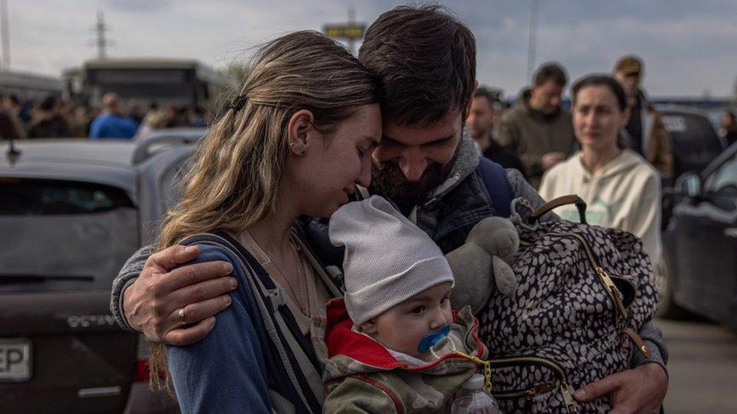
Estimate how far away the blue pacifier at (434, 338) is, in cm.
159.0
